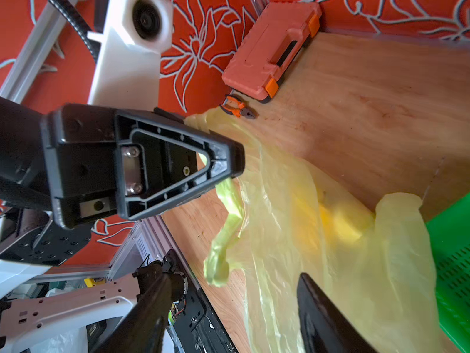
Question: Sideways adjustment for the green basket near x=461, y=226 (inches)? Round it.
Answer: The side-to-side move that centers the gripper on the green basket is 12 inches right.

